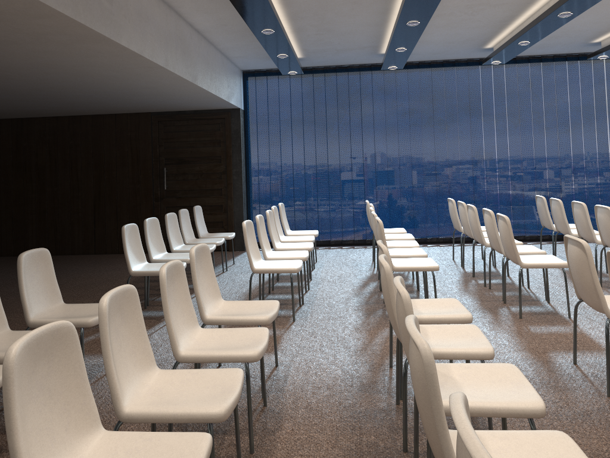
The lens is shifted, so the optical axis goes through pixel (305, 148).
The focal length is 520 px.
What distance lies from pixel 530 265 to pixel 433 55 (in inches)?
185

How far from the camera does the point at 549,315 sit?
4669mm

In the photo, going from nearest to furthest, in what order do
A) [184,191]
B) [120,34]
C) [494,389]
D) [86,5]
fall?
1. [494,389]
2. [86,5]
3. [120,34]
4. [184,191]

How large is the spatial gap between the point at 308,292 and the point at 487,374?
367 cm

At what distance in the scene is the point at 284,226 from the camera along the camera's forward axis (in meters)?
7.28

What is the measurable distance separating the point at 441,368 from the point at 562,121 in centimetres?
759

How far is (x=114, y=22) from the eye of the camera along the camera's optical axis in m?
4.18

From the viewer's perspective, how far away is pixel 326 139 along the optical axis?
914 centimetres

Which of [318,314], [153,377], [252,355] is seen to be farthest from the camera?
[318,314]

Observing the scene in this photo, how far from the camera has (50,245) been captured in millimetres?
9222

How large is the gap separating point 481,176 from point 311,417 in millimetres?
6767

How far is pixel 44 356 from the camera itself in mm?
1733

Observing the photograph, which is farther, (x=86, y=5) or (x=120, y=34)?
(x=120, y=34)

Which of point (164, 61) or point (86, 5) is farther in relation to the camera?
point (164, 61)

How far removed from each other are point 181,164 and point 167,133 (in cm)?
59

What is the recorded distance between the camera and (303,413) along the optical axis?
2.97 m

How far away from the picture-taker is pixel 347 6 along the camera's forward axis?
5.76 metres

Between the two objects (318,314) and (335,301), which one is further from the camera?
(335,301)

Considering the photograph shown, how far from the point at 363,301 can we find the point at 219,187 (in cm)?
432

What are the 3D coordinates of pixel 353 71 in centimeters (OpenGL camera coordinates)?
(85, 133, -913)

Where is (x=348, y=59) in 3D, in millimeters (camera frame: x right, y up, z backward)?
(718, 1467, -8676)

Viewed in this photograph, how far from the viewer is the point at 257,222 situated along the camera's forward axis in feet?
18.0

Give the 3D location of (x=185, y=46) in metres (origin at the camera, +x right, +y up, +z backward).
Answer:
(-1.38, 1.18, -6.05)
